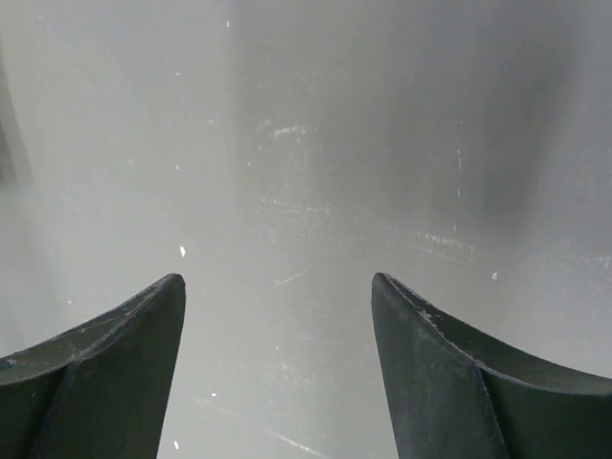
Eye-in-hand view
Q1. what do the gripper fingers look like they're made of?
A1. They look like dark matte plastic or rubber.

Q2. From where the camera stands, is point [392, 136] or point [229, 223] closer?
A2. point [392, 136]

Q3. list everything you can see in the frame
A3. Two dark gripper fingers at the bottom and a scuffed grey surface with light specks, plus a dark patch at the left edge.

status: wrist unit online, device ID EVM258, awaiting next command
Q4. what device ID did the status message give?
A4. The device ID is EVM258.

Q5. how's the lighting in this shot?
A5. It's fairly dim and uneven, with soft shadows falling across the upper part of the frame.

